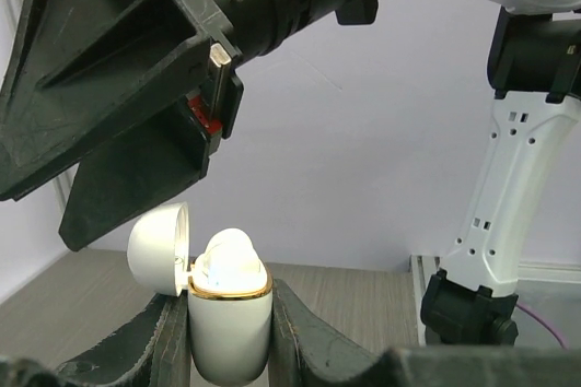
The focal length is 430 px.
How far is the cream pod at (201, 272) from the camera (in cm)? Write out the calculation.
Real span ≈ 5.2 cm
Edge pixels: (158, 208), (264, 364)
Span in the image = √((264 − 158)² + (364 − 208)²) = 189 px
Depth = focal length × real span ÷ span in the image = 430 × 5.2 ÷ 189 = 11.8 cm
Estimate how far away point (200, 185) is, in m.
0.836
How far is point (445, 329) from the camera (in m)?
0.452
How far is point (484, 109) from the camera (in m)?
0.659
